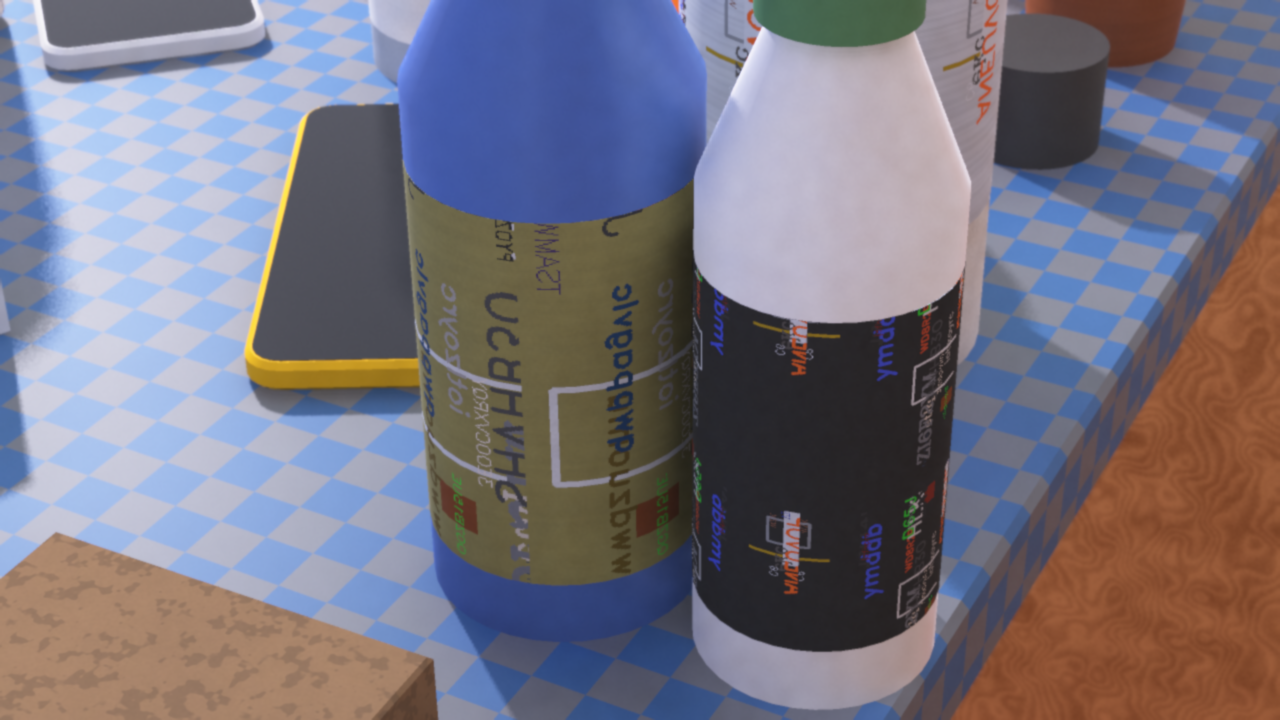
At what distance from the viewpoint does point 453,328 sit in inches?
16.64

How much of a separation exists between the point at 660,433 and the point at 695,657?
49mm

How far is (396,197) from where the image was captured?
0.601 meters

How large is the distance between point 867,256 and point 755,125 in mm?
30

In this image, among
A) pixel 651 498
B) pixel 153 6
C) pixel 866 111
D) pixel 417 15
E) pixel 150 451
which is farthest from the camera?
pixel 153 6

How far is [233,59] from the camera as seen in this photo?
0.696m

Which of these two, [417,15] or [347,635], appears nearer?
[347,635]

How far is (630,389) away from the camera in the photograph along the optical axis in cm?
42.6

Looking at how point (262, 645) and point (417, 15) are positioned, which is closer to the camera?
point (262, 645)

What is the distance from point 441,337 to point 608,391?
34 millimetres

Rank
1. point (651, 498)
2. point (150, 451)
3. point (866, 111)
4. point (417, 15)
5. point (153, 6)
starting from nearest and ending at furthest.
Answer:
point (866, 111) < point (651, 498) < point (150, 451) < point (417, 15) < point (153, 6)

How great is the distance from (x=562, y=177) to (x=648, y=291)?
0.032m

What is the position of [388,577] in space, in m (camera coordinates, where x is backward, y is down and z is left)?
(-0.474, 0.047, 0.054)

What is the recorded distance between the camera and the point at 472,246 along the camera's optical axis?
409mm

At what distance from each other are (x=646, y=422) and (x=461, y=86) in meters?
0.079

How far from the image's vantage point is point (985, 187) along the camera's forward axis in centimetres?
52.3

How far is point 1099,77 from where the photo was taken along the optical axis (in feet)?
2.036

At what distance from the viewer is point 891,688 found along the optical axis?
0.440m

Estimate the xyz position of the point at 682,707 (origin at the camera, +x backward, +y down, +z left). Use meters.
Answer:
(-0.438, 0.069, -0.008)

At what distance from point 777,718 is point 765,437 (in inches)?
2.53

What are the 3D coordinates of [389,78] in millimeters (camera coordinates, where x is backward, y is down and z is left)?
(-682, -87, 78)

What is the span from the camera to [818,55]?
0.374 m
